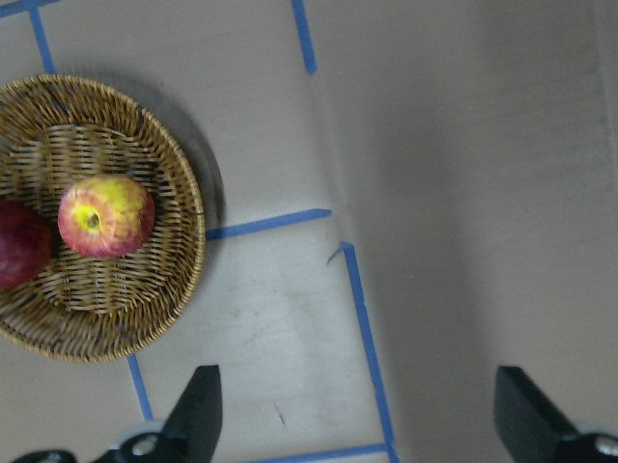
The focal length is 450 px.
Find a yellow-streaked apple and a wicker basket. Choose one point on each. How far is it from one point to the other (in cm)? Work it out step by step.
Yellow-streaked apple: at (106, 212), depth: about 37.1 cm
Wicker basket: at (70, 129), depth: about 41.2 cm
Offset across the image: about 9.4 cm
Depth offset = 41.2 - 37.1 = 4.1 cm
Total distance = sqrt(offset across the image^2 + depth offset^2) = sqrt(9.4^2 + 4.1^2) = 10.3 cm
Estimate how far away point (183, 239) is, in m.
0.417
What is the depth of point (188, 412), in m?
0.116
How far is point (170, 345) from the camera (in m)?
0.452
